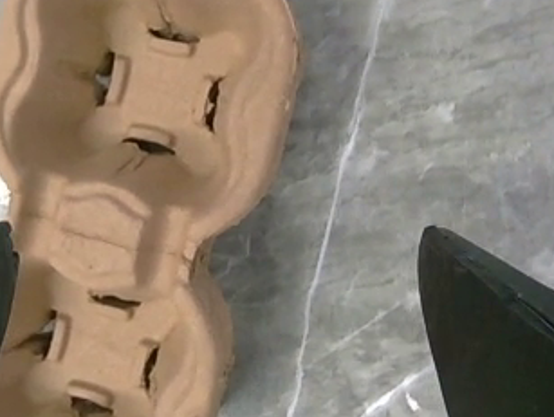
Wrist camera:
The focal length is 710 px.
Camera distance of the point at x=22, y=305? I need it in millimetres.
274 millimetres
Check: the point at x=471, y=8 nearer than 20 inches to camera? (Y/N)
Y
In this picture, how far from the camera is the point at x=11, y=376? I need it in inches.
11.1 inches
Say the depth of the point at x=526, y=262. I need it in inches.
11.9 inches
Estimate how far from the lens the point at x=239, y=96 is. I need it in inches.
9.4 inches
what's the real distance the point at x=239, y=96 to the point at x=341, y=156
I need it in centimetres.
7.9 centimetres
